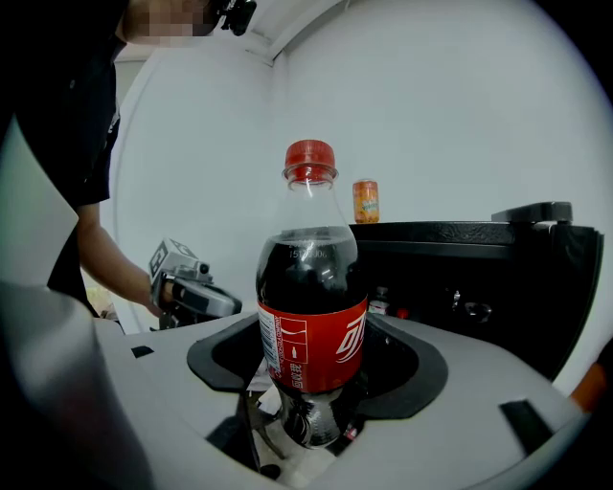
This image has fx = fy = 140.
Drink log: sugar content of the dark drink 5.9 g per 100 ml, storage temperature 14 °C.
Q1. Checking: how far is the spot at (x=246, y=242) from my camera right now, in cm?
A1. ~82.4 cm

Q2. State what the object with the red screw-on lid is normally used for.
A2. It is normally used for holding a drink and pouring or drinking it.

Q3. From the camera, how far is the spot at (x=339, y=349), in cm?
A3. ~7.5 cm

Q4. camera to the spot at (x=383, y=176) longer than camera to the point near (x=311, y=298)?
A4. yes

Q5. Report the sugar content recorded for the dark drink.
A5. The recorded sugar content is 5.9 g per 100 ml.

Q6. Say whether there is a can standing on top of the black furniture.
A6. Yes, an orange can is standing on top of it.

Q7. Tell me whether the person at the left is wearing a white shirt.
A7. No, it's dark.

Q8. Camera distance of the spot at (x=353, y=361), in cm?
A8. ~8.2 cm

